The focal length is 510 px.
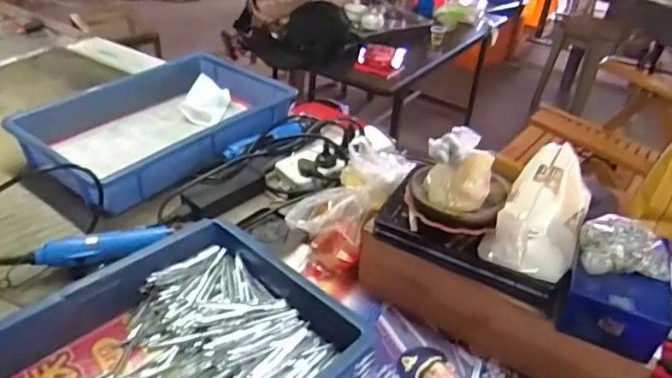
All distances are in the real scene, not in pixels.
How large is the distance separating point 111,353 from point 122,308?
0.06 m

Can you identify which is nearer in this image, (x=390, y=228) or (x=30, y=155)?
(x=390, y=228)

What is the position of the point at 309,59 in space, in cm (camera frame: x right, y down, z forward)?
(-8.4, -42.0, 165.9)

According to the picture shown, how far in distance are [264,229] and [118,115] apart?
45.1 cm

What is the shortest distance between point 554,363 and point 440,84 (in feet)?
6.42

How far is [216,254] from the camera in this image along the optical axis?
677 millimetres

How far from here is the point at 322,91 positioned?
9.223 feet

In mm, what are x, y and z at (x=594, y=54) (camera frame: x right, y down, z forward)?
(1267, -659, 2508)

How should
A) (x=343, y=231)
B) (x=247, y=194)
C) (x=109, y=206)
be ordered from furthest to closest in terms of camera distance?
(x=247, y=194) > (x=109, y=206) > (x=343, y=231)

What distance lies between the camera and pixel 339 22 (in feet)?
5.67

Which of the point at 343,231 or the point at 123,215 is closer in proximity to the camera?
the point at 343,231

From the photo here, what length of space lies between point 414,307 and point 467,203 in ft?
0.58

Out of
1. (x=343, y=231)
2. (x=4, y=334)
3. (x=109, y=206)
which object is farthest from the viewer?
(x=109, y=206)

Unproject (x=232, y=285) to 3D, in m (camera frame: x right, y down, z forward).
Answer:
(-0.129, 0.120, 0.637)

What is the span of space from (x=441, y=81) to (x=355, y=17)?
23.59 inches

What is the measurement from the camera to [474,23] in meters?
2.20

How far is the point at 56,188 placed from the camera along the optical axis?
2.814ft

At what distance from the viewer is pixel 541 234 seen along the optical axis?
57.9 cm

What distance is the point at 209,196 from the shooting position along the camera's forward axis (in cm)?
80.2

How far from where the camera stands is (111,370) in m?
0.57

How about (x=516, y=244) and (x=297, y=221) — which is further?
(x=297, y=221)

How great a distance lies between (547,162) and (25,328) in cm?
61.1

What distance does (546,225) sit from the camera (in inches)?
23.00
